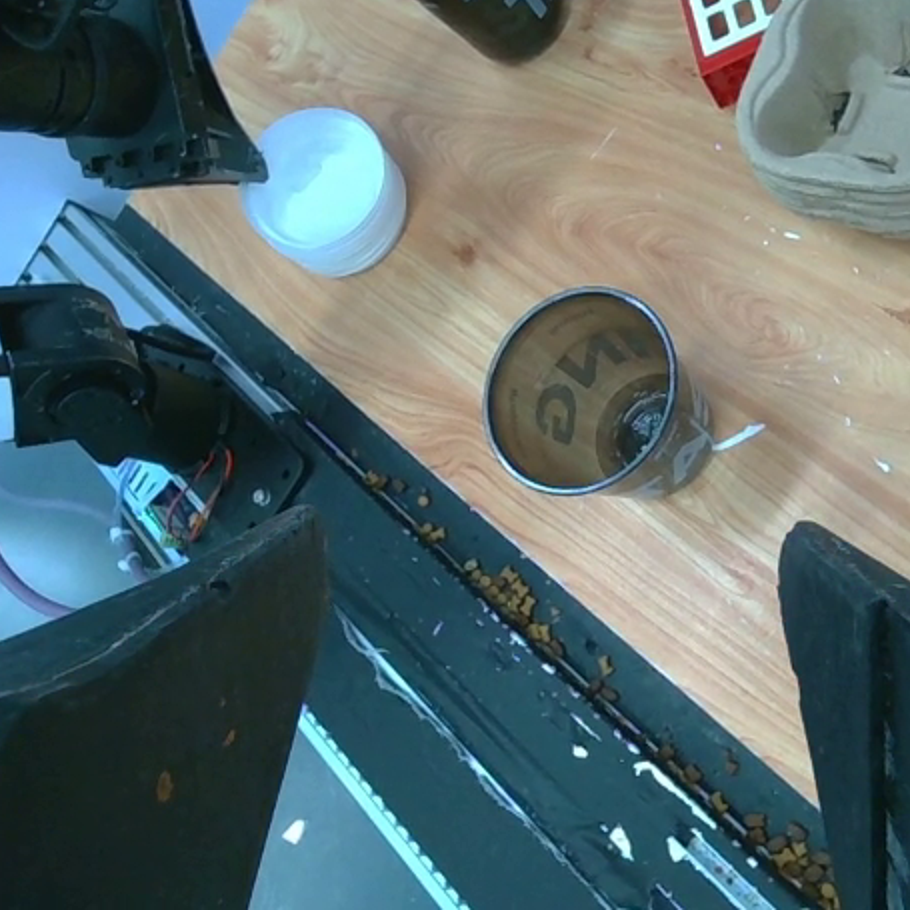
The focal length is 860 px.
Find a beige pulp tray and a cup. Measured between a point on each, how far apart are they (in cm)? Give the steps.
Beige pulp tray: at (879, 111), depth ~ 38.0 cm
Cup: at (327, 211), depth ~ 51.3 cm
Difference across the image ~ 28.6 cm
Depth difference = 51.3 - 38.0 = 13.3 cm
Distance = sqrt(difference across the image**2 + depth difference**2) = sqrt(28.6**2 + 13.3**2) = 31.5 cm
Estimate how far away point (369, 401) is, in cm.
52.9
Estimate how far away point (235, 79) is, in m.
0.67
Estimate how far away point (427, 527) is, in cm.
50.2
